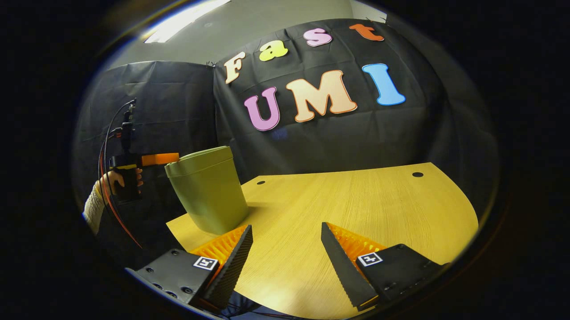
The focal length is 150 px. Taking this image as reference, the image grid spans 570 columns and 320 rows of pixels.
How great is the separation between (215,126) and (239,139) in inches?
11.35

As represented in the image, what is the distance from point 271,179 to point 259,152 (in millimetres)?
257

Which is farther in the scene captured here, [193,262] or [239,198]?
[239,198]

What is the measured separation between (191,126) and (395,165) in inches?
53.80

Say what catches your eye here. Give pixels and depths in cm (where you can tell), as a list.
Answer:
- knitted cream sleeve (93,206)
- light wooden desktop (356,208): 35.6 cm

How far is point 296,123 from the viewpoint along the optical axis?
787mm

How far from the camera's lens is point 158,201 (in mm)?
659

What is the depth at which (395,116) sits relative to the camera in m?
0.498

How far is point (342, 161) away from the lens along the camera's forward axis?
2.389ft

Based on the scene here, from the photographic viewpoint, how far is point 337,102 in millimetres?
624

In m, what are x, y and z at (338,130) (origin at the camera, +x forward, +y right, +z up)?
(0.681, 0.288, 0.254)

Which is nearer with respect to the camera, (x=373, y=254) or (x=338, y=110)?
(x=373, y=254)

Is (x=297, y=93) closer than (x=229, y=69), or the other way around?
(x=297, y=93)

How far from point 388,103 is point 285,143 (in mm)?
649

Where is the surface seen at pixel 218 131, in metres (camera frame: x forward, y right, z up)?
(1.073, -0.518, 0.398)

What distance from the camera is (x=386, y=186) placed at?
0.420 metres

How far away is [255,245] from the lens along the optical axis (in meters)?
0.307

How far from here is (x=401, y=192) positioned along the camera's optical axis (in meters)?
0.347
